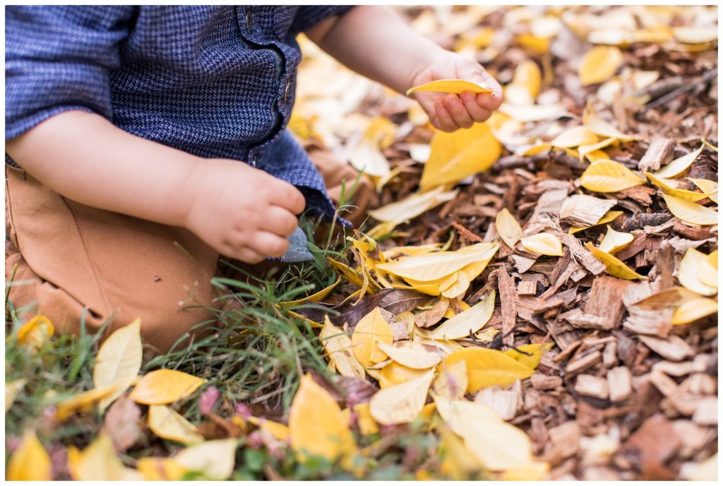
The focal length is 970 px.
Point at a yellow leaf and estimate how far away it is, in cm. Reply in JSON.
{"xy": [439, 263], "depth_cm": 74.2}
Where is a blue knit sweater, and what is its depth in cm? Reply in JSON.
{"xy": [170, 78], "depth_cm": 71.5}
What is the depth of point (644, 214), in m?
0.738
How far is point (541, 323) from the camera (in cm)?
69.7
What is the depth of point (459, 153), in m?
0.890
